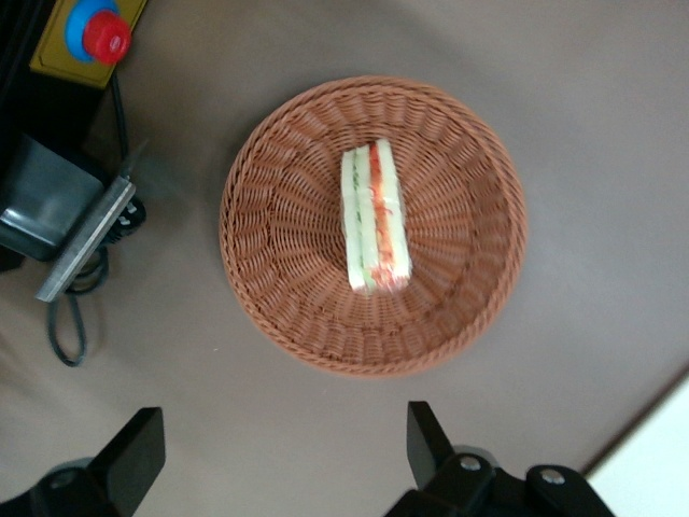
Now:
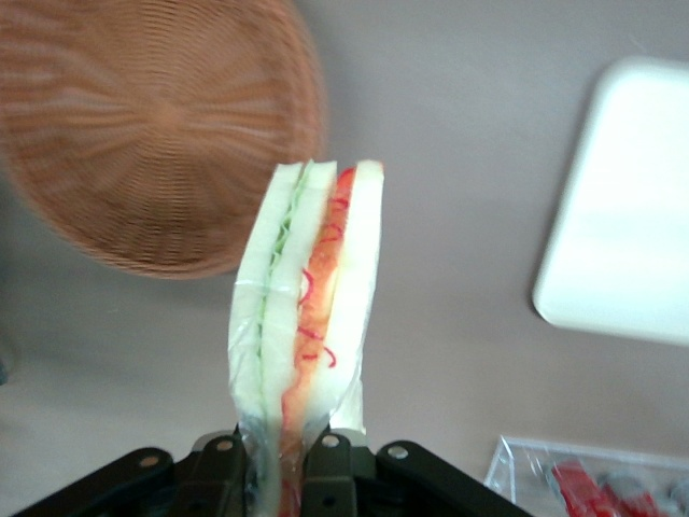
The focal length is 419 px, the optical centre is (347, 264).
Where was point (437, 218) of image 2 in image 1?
[535, 395]
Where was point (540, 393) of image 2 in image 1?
out of view
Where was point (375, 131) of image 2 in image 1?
[523, 311]
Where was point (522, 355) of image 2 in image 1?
out of view
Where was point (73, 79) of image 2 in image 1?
[312, 168]
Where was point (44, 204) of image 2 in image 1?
[237, 255]
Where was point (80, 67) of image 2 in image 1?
[322, 162]
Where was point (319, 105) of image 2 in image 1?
[507, 288]
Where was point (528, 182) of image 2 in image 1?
[618, 399]
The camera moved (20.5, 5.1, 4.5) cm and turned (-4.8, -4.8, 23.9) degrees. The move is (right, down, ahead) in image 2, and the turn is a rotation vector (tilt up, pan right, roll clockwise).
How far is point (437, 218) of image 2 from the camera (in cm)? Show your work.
Same point in image 1: (535, 395)
Lens distortion: small
Corrected for the turn = (535, 395) rotated by (4.8, 4.8, -23.9) degrees = (607, 267)
Parallax in x = 607 - 437 = 170 px
Pixels from centre = 607 - 347 = 260 px
Depth = (focal length * move right - pixels from centre * move ahead) / parallax = (419 * 20.5 - 260 * 4.5) / 170 = (8589.5 - 1170) / 170 = 7419.5 / 170 = 43.6 cm
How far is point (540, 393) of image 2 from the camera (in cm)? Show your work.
Same point in image 1: out of view, so can't triangulate
Depth: about 50.0 cm
